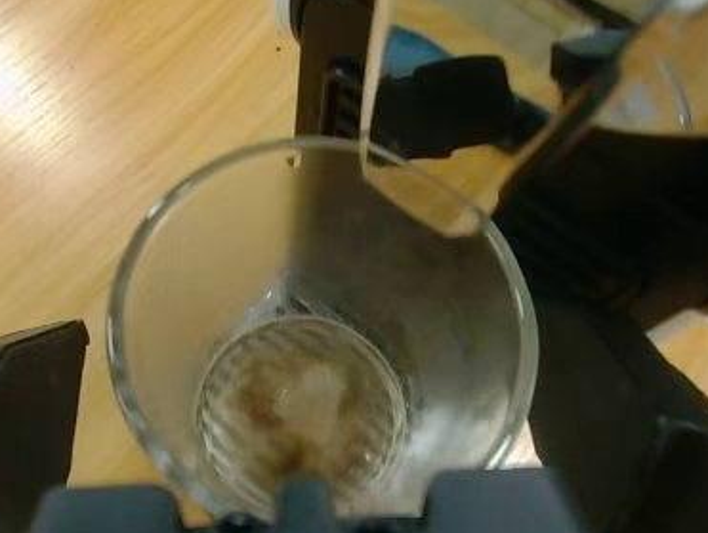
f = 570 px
distance to pixel (x=210, y=102) minus distance to pixel (x=109, y=396) (cm) ... 7.0
camera depth of pixel (x=518, y=186) (cm) ... 10.1
pixel (x=340, y=81) depth estimate (cm) ... 11.2
measured depth of pixel (x=60, y=100) (cm) ... 24.2
depth to pixel (x=354, y=65) (cm) ... 10.6
pixel (x=121, y=461) distance from viewpoint (cm) ... 17.4
Euclidean distance pixel (x=340, y=81) to pixel (x=354, y=65) (cm) ... 0.6
pixel (x=518, y=186) to pixel (x=210, y=102) straight line (cm) ... 18.6
